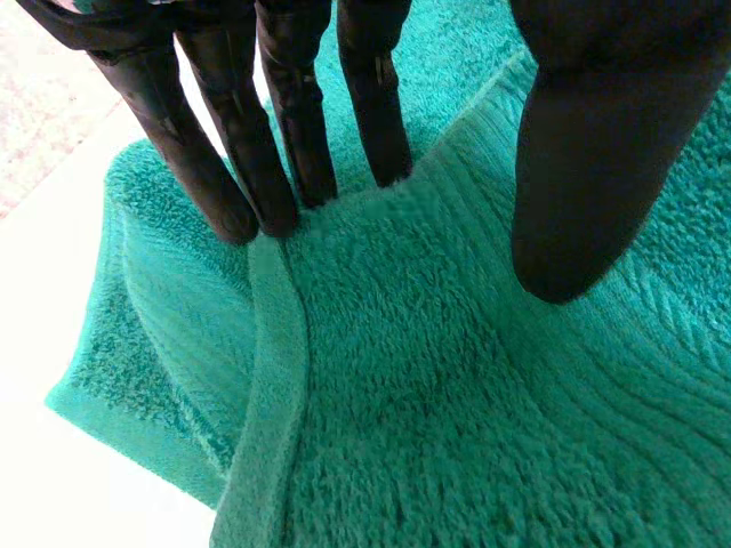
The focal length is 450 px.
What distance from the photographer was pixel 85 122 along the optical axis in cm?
47.0

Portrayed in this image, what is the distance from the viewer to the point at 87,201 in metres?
0.397

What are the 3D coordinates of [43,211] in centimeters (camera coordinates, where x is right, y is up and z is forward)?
(-30.4, 6.2, 41.9)

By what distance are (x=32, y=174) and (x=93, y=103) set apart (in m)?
0.096

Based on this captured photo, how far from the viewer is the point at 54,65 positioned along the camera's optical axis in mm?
437

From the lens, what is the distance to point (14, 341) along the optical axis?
1.064 feet

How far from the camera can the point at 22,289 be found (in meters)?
0.357

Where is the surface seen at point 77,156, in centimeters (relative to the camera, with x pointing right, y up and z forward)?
(-29.9, 12.5, 45.9)

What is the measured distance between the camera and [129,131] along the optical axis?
439 mm

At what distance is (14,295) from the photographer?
1.165ft

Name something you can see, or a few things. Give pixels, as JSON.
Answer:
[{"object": "towel", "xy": [400, 377]}]

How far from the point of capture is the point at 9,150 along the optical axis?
1.447ft
